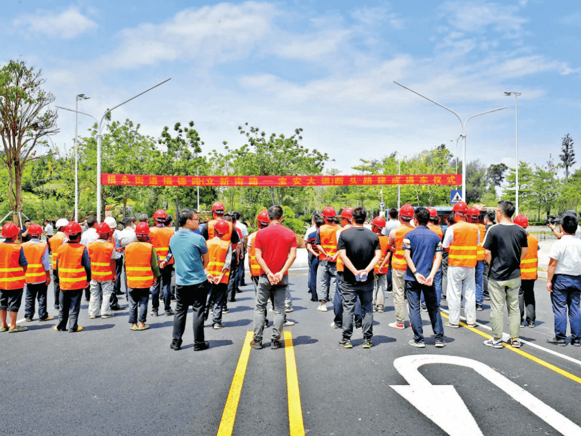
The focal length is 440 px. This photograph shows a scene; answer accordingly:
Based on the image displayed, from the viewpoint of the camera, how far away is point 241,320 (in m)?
7.75

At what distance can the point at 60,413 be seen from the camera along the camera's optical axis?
3.90 m

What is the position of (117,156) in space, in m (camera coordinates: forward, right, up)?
(35.19, -13.91, 4.94)

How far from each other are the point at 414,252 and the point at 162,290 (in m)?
5.25

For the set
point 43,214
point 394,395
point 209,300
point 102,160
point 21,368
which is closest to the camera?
point 394,395

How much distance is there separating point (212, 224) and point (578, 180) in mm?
64834

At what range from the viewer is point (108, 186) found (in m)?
35.3

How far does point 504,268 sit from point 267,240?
328cm

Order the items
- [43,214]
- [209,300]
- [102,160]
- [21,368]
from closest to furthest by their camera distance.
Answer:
[21,368] < [209,300] < [102,160] < [43,214]

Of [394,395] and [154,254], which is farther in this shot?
[154,254]

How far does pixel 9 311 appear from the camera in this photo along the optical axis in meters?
6.89

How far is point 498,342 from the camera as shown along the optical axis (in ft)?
19.6

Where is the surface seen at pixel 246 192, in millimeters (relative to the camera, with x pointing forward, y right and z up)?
(41062, -4122, 2417)

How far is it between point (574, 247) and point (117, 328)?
7052mm

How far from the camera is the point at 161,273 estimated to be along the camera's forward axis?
8.40 metres

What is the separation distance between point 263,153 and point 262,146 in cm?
61

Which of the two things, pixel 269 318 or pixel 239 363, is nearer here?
pixel 239 363

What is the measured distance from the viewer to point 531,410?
392cm

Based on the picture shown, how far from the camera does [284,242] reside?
5.89 m

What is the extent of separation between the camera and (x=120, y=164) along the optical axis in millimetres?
35781

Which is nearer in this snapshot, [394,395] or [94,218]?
[394,395]

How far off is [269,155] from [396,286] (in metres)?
30.4

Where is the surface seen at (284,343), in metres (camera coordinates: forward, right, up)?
(6.17, -0.08, -1.77)
